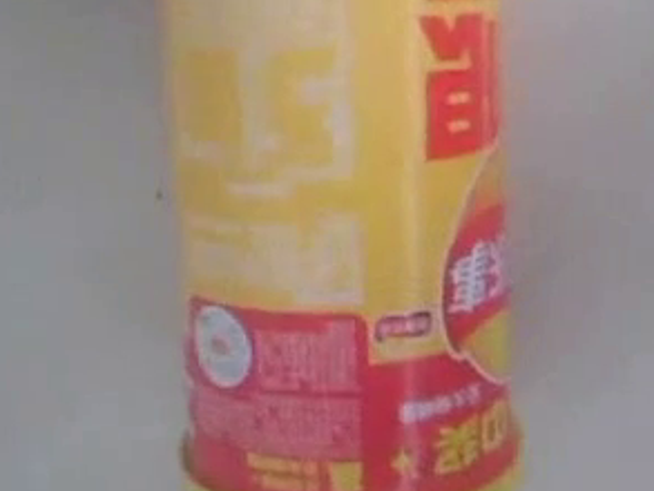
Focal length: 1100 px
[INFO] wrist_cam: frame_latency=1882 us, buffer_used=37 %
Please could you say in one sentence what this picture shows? The picture shows a blurry close-up of a yellow and red cylindrical container, with its printing upside down, against a plain greyish background.
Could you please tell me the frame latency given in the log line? The frame latency is 1882 us.
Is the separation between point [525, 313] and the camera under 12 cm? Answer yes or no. no
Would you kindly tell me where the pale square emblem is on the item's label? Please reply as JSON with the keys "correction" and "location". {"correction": "the pale emblem is round, not square", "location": "on the red panel at the lower left of the label"}
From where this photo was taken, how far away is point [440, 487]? Depth: 20.0 cm.
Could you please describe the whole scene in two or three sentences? A yellow and red cylindrical container with printed labels fills the middle of a blurry picture, against a plain greyish background. Its printing appears upside down, and a pale round emblem sits on a red panel towards the lower left of the container.
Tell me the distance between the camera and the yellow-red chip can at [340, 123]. That's 18.2 cm.
